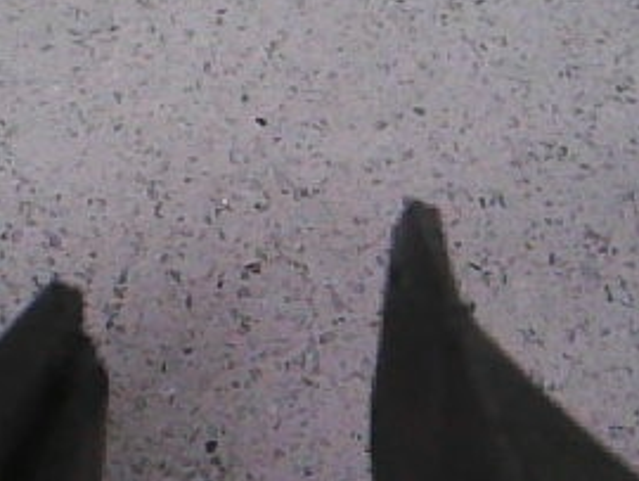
the spot at <356, 84> distance from viewpoint ... 297 millimetres
camera depth of the spot at <121, 306> ... 267 millimetres
lens-to-spot at <450, 77> distance ... 302 millimetres
real distance the spot at <405, 363> to the spot at <450, 77> ... 191 millimetres
